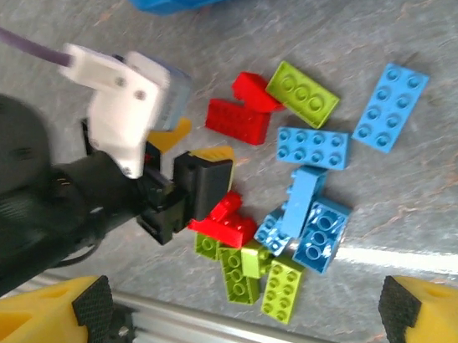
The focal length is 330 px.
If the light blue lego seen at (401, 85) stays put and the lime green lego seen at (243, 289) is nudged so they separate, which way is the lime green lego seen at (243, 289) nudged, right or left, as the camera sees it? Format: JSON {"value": "left"}
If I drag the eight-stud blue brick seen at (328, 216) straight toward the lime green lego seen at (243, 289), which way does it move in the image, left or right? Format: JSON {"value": "left"}
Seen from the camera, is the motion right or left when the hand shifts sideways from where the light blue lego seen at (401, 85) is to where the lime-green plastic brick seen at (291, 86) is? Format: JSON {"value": "left"}
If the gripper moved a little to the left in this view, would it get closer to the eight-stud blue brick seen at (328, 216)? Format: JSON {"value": "no"}
